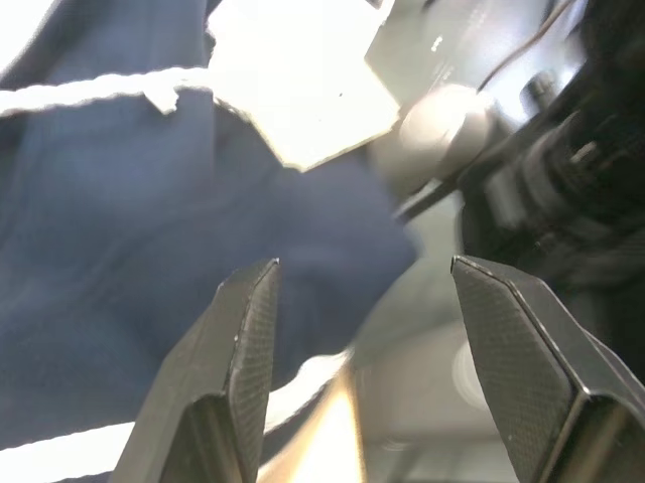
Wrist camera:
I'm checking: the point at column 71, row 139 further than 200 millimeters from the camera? No
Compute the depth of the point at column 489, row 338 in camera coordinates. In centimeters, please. 8.7 centimeters
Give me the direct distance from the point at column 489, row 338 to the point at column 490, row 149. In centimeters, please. 30.2 centimeters
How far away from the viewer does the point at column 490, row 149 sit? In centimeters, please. 34.8 centimeters
